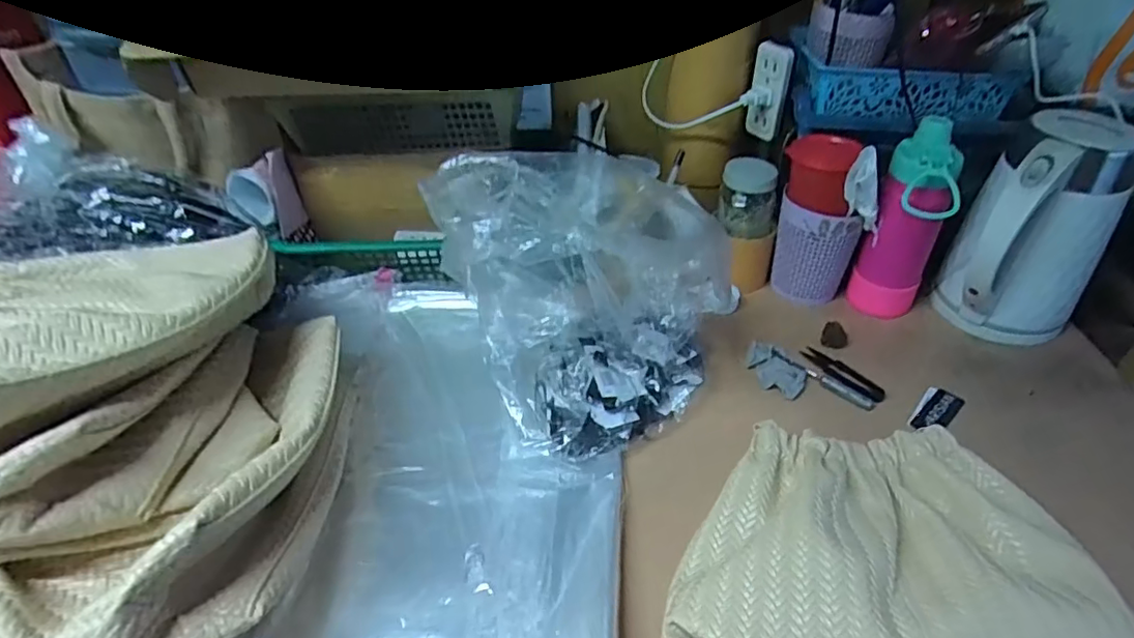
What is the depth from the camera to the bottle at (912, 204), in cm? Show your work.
Edge pixels: (950, 119), (879, 318)
Actual size parallel to the image plane ≈ 22.5 cm
Size in the image = √((950 - 879)² + (318 - 119)²) = 211 px
Focal length ≈ 600 px
Depth = focal length · actual size / size in the image = 600 · 22.5 / 211 = 64.0 cm
